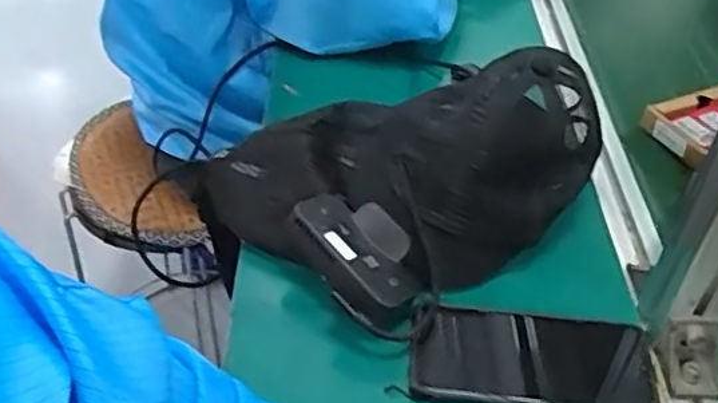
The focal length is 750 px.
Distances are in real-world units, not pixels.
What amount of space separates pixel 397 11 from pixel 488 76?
0.226 m

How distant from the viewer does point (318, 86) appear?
2.766 ft

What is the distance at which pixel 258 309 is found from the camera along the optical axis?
0.555m

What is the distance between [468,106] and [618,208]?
0.203 meters

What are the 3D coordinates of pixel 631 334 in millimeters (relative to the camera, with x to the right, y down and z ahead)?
(198, 96, 542)

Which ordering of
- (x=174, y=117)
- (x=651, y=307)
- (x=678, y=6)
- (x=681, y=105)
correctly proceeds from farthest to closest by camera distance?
(x=678, y=6), (x=174, y=117), (x=681, y=105), (x=651, y=307)

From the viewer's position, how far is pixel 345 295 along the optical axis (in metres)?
0.515

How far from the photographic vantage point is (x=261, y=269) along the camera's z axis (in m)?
0.580

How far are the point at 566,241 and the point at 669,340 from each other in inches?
4.39

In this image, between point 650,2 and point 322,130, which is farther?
point 650,2

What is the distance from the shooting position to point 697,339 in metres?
0.511

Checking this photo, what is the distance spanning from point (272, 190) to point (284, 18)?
0.875 ft

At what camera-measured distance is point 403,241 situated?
1.790 feet

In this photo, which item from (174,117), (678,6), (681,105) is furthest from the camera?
(678,6)

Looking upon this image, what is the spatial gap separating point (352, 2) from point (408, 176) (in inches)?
10.61

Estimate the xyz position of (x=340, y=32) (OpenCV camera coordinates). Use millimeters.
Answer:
(-19, -175, 777)

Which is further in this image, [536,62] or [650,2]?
[650,2]

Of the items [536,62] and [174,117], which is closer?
[536,62]

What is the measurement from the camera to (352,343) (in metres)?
0.524

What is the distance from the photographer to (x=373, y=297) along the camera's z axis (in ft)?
1.671

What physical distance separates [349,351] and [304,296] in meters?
0.058

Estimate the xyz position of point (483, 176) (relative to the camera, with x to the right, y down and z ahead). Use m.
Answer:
(0.090, -0.018, 0.542)

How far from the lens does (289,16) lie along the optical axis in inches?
30.67
